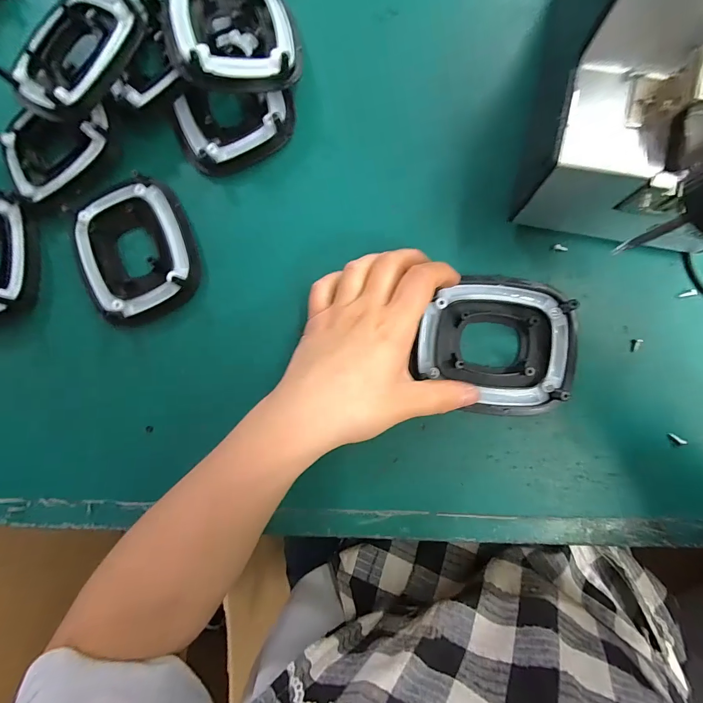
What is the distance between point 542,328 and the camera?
0.248 m

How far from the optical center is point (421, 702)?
20.6 centimetres

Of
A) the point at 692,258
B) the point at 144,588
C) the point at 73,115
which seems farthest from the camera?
the point at 73,115

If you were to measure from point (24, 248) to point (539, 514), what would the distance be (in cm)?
44.6

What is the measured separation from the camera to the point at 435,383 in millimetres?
232

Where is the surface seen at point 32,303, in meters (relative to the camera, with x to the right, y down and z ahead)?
(-0.261, -0.040, 0.299)

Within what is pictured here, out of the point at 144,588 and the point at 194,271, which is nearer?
the point at 144,588

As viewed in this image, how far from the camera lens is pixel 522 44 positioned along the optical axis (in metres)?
0.259

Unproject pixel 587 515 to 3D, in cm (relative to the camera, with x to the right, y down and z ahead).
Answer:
(16.0, 11.1, 24.8)

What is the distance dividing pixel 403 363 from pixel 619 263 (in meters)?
0.174

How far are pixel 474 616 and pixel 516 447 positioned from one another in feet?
0.438

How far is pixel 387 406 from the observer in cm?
21.6

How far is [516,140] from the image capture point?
25.7 centimetres

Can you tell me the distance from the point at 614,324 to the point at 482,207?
0.408 ft

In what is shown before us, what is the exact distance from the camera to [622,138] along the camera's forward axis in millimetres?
185

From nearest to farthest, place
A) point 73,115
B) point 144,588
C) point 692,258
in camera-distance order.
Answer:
point 144,588 → point 692,258 → point 73,115

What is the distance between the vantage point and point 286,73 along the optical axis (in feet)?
0.870

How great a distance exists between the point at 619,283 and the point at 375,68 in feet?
0.802

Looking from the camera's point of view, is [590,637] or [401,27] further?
[401,27]

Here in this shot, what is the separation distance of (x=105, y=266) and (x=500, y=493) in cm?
34.5

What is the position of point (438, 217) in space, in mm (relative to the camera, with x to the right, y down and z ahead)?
(65, -100, 272)

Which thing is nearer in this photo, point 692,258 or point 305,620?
point 692,258

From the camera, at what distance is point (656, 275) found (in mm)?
254
